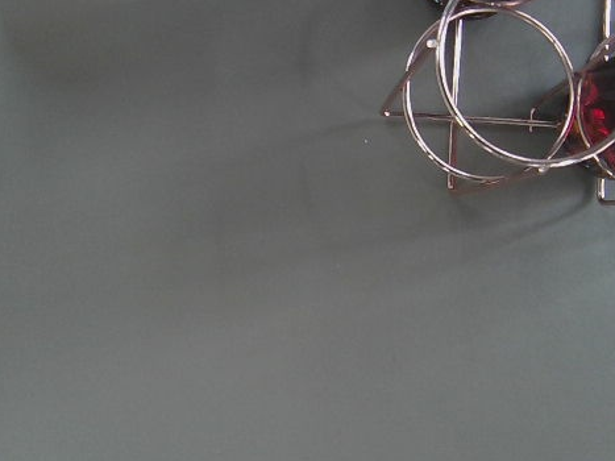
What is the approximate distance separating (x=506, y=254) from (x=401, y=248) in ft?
0.204

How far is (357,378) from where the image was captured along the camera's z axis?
1.158ft

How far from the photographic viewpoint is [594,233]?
14.45 inches

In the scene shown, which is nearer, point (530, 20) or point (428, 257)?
point (530, 20)

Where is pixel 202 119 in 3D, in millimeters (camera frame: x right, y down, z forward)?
(-61, -64, 354)

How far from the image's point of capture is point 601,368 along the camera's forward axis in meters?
0.363

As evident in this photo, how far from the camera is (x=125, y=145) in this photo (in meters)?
0.350

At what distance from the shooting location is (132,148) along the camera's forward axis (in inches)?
13.78

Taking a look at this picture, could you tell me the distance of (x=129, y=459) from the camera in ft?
1.123

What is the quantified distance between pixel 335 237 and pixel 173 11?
161 millimetres

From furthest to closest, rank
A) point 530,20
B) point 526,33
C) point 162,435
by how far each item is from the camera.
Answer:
point 526,33 > point 162,435 > point 530,20

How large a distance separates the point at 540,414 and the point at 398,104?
199 millimetres

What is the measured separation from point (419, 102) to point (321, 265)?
0.112 meters

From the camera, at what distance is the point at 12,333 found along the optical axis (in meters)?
0.341

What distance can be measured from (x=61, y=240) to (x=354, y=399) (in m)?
0.191

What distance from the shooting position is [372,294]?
35.6 cm

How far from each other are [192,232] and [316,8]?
0.149m

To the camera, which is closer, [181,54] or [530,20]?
[530,20]

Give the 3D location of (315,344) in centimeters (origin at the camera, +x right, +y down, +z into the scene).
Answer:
(0.5, 6.6, 35.2)

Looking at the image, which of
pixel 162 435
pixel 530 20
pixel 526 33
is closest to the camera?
pixel 530 20

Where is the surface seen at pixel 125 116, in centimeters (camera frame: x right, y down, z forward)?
(-10.4, -6.5, 35.1)

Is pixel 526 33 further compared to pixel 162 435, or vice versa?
pixel 526 33

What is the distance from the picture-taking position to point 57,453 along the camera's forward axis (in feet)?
1.114
